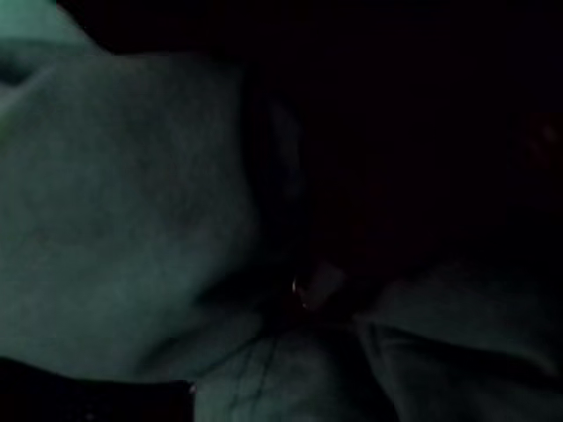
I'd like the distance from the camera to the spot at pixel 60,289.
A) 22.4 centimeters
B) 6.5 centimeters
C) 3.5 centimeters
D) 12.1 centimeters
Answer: B
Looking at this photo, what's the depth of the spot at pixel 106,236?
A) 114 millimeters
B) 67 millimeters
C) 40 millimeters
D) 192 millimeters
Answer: B
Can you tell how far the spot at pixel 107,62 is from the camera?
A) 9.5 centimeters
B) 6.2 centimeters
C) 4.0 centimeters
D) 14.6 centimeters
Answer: B
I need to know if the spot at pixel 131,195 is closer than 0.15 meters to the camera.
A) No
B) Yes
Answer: B
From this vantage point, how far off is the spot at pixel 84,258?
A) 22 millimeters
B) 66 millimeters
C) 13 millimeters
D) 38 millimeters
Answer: B
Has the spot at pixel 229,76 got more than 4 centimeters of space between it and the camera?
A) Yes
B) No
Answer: A
